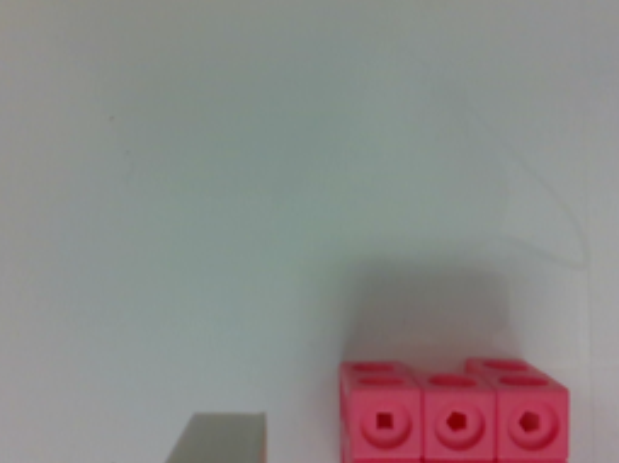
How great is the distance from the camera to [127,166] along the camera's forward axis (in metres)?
0.234

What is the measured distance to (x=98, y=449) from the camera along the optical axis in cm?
23.5

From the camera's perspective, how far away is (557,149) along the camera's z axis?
23.8cm

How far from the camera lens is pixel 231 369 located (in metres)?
0.236

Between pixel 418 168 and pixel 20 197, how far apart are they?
12.5 centimetres

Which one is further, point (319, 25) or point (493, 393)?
point (319, 25)

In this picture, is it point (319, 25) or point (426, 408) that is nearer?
point (426, 408)

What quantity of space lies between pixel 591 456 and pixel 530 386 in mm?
54

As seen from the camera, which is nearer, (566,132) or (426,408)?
(426,408)

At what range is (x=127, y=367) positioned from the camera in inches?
9.24

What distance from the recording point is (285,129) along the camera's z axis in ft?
0.771

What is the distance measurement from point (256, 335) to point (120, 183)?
0.064 meters

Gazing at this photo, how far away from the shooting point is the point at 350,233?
0.236 metres

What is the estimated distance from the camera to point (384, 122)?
0.236m

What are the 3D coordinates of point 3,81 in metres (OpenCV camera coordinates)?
(-0.095, -0.047, 0.232)

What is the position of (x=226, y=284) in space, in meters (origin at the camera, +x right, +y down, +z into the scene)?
(-0.026, 0.017, 0.235)

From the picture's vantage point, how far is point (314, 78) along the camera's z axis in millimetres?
235

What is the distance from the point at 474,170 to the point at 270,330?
8.2 cm

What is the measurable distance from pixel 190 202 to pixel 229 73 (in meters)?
0.042

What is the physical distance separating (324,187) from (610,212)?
0.091 m

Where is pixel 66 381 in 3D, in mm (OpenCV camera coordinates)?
(-76, 47, 234)
